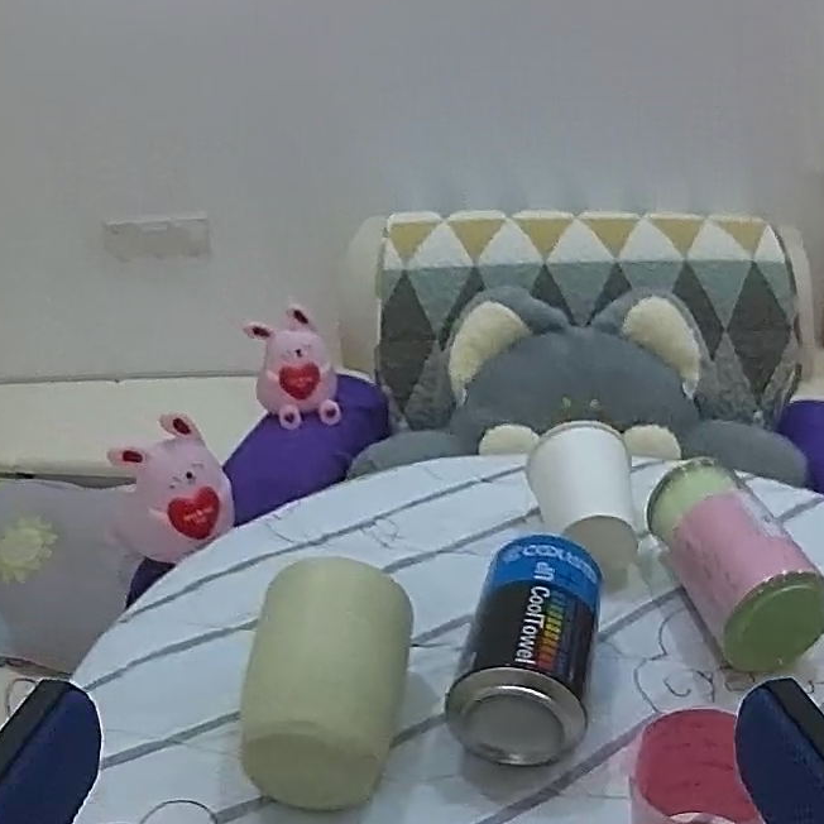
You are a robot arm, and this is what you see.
### Is the blue-black can at (517, 694) narrow enough for the jaws at an opening of 4.9 inches?
A. Yes
B. No
A.

### For horizontal centring in the photo, must the grey plush at (559, 375) travel left or right?
A. right
B. left
B.

### So to get the white paper cup at (580, 472) to the grey plush at (559, 375), are we moving it closer to the camera or farther from the camera?
A. farther
B. closer
A.

### In the image, should the grey plush at (559, 375) move up or down to reach the blue-black can at (517, 694)?
A. down
B. up
A.

### Which vertical direction in the frame gets the blue-black can at (517, 694) over to the white paper cup at (580, 472)?
A. down
B. up
B.

### From the camera's point of view, does the blue-black can at (517, 694) need to move closer or farther to get to the grey plush at (559, 375)?
A. closer
B. farther
B.

